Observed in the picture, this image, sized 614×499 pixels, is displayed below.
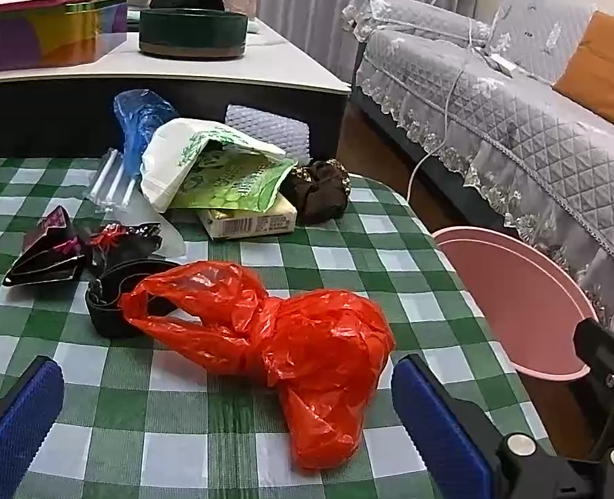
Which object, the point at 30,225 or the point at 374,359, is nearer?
the point at 374,359

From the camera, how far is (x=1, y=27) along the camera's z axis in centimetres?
32.4

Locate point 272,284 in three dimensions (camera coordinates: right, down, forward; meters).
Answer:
(-0.025, 0.026, 0.304)

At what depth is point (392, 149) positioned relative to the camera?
153.0 centimetres

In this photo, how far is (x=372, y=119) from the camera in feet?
5.973

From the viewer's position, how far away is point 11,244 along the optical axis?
275 millimetres

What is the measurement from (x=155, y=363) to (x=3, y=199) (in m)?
0.253

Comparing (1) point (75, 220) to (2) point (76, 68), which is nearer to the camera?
(1) point (75, 220)

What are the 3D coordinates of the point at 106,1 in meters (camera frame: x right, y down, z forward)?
(-0.245, -0.325, 0.418)

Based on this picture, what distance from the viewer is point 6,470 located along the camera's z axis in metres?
0.062

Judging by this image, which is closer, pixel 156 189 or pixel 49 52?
pixel 156 189

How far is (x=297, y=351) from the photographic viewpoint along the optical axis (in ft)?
0.627

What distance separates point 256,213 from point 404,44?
4.310 ft

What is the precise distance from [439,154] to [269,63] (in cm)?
76.2

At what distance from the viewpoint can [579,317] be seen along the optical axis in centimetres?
43.9

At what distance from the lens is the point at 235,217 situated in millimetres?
327

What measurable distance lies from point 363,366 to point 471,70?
1.114m

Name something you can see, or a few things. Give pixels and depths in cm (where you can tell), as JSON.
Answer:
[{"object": "crumpled red plastic bag", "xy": [284, 342], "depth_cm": 19.5}, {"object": "dark scrunched cloth", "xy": [318, 190], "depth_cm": 38.7}, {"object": "low cabinet", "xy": [109, 86], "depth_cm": 37.3}, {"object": "dark round tin", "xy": [193, 32], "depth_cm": 43.3}, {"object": "black band", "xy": [112, 298]}, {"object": "pink bin", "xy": [520, 302], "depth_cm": 53.2}]
